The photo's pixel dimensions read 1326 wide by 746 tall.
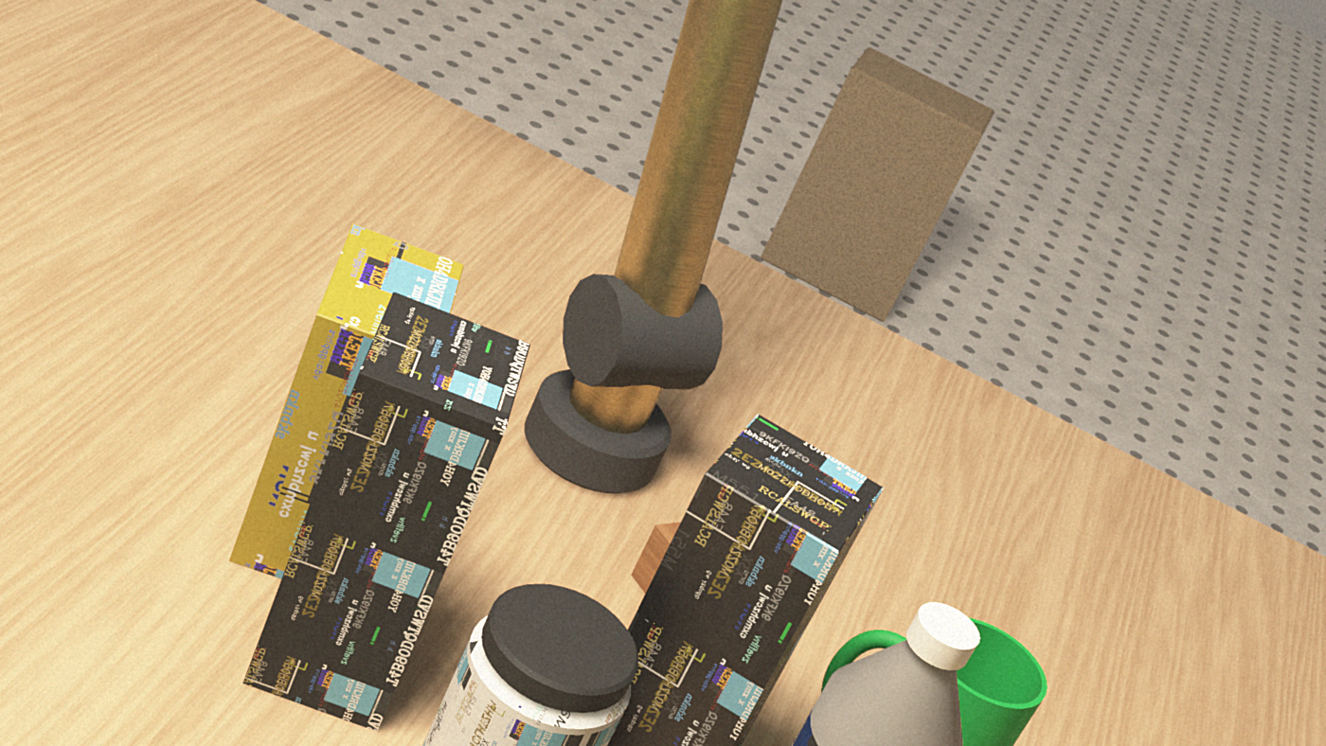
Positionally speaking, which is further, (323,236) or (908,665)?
(323,236)

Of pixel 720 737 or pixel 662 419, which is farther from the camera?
pixel 662 419

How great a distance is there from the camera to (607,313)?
120.0 cm

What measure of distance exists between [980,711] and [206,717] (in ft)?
1.242

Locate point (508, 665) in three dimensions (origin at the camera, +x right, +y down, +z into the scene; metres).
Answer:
(-0.069, 0.130, 0.925)

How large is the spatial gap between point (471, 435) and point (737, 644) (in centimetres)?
16.0

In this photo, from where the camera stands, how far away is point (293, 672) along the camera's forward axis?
3.266 ft

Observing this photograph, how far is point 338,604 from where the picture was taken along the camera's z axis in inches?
38.28

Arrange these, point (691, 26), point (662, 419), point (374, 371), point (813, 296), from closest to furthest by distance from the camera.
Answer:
point (374, 371), point (691, 26), point (662, 419), point (813, 296)

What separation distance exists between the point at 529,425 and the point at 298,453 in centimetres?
24.5

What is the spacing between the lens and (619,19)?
3.552 m

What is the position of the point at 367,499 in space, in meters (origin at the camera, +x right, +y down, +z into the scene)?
(-0.134, 0.057, 0.941)

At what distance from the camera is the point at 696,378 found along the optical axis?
1.233m

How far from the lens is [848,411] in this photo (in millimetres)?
1444

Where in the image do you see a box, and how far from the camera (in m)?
(387, 510), 0.943 m

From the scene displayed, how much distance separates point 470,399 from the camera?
36.29 inches

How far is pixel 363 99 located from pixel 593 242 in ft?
0.688

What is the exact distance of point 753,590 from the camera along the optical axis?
947 mm
